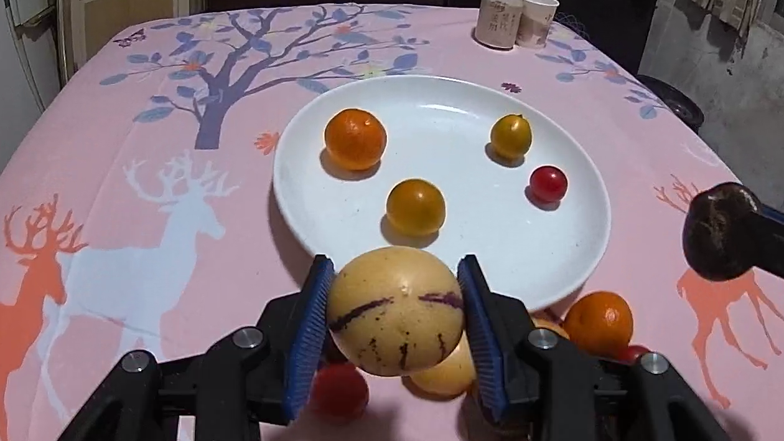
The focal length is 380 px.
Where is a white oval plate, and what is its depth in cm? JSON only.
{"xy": [536, 255], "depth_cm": 25.8}
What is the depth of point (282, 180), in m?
0.25
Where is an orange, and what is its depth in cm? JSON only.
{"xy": [353, 136], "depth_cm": 27.8}
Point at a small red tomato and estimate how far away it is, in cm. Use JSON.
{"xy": [549, 184], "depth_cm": 28.2}
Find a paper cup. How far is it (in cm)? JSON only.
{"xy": [539, 7], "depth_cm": 53.0}
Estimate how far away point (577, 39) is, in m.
0.64
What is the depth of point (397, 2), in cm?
130.9
